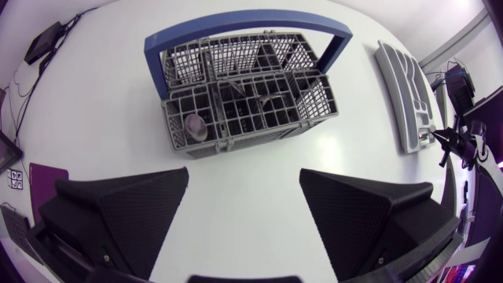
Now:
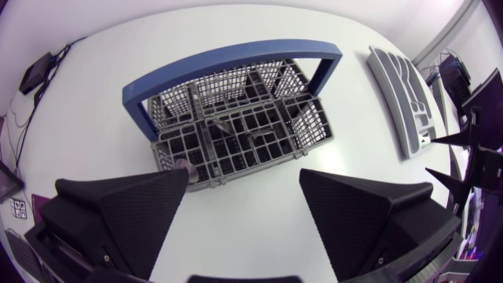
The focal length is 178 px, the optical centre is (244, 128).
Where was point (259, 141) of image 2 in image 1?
[268, 107]
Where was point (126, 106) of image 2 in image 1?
[146, 55]
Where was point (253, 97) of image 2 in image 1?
[265, 67]
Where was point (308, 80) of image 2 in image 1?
[318, 58]
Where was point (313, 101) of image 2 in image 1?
[321, 78]
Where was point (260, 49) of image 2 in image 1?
[279, 16]
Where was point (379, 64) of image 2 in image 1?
[386, 58]
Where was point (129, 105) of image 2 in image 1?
[150, 54]
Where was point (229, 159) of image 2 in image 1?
[238, 121]
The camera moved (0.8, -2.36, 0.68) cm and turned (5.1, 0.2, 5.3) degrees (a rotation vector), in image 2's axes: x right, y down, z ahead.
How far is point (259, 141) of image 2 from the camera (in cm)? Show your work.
In image 1: (268, 107)
Lens distortion: small
Corrected for the turn = (268, 107) rotated by (-5.1, -0.2, -5.3) degrees = (266, 121)
Shift in y = 121 - 141 = -20 px
Pixels from centre = 121 - 128 = -7 px
Depth = (focal length * move down - pixels from centre * move ahead) / shift = (178 * (-2.36) - (-7) * 0.68) / (-20) = (-420.08 - (-4.76)) / (-20) = -415.32 / (-20) = 20.8 cm
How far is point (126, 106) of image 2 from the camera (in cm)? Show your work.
In image 1: (146, 55)
Lens distortion: too large to triangulate
Estimated depth ≈ 11.5 cm
